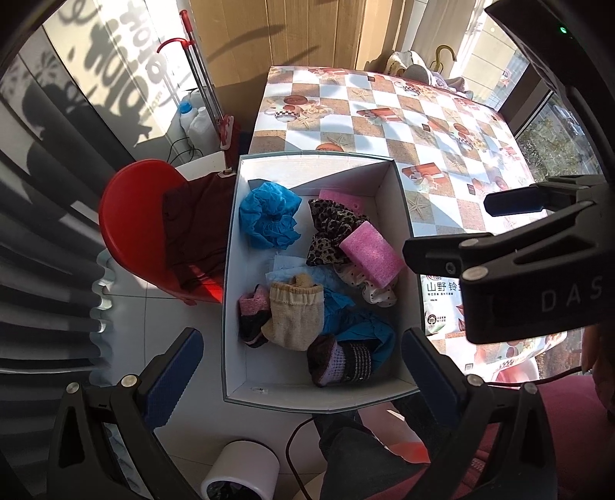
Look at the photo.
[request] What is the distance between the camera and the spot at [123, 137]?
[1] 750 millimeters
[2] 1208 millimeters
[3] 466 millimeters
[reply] 1
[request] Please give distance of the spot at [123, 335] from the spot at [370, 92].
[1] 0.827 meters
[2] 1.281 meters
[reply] 2
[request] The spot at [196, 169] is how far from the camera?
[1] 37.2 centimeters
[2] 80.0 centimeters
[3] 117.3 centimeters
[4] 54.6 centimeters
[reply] 2
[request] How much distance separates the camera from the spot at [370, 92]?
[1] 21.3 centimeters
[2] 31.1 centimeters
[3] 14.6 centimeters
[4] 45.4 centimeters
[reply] 4
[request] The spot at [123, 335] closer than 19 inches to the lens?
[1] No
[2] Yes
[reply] 1
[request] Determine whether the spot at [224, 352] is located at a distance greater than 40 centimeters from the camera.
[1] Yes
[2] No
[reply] 2
